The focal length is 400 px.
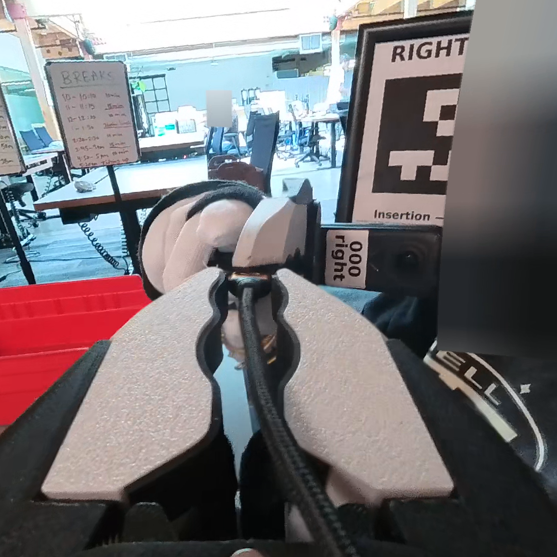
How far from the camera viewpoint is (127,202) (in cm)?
171.5

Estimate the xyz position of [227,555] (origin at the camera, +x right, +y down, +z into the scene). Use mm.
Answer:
(-7, 36, 49)

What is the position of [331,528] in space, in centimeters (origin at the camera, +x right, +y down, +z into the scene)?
(0.7, 3.6, 5.5)

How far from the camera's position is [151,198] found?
173.6 cm

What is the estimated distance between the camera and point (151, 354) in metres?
0.087

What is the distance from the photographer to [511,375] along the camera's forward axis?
0.890ft

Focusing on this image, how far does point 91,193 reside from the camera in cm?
177.4

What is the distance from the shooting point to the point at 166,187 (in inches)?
67.33

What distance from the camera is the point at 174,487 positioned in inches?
2.52

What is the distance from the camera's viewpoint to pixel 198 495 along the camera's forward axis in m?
0.072

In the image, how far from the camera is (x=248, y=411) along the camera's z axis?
1.456 feet
